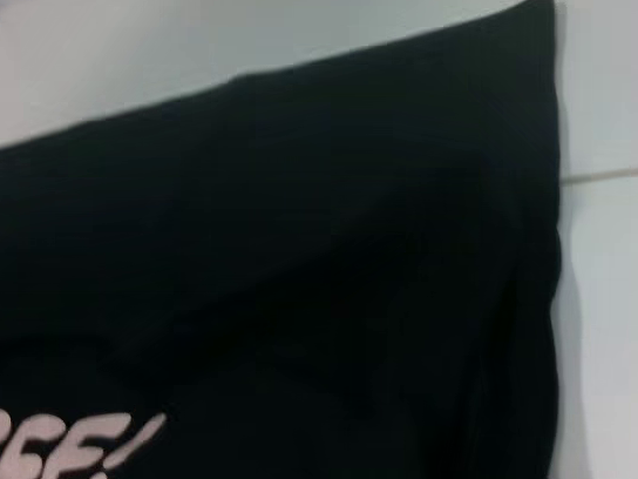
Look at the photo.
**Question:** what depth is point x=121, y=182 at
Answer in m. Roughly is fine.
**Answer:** 0.54 m

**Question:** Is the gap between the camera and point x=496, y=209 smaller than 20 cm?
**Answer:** No

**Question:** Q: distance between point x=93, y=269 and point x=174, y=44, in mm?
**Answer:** 327 mm

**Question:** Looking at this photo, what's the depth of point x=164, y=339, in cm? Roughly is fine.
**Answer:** 38 cm

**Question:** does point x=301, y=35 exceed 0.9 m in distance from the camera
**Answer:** No

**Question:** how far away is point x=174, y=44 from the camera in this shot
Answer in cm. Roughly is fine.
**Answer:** 71 cm

